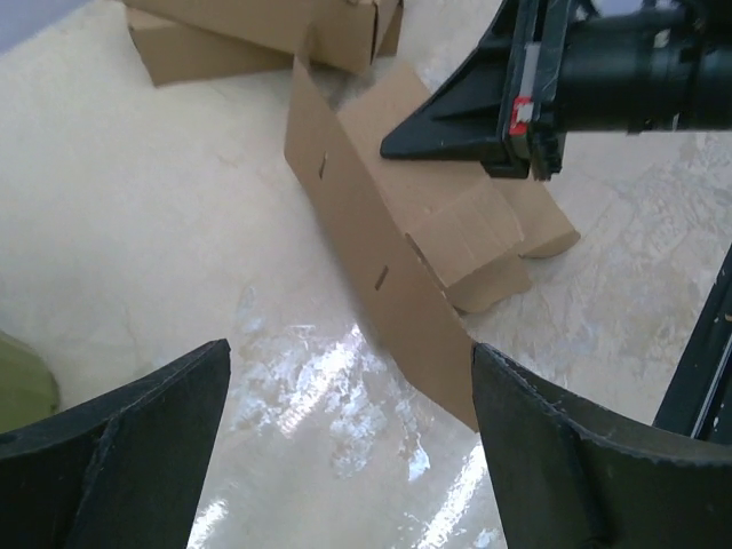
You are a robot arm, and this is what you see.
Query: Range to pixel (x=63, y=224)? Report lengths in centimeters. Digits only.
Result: 38.2
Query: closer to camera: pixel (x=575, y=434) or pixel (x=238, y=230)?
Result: pixel (x=575, y=434)
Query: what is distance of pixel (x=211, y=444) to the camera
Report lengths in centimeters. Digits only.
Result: 13.0
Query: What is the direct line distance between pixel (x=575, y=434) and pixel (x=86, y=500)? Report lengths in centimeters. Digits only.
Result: 8.3
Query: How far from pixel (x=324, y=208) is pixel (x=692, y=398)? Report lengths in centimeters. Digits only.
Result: 34.8
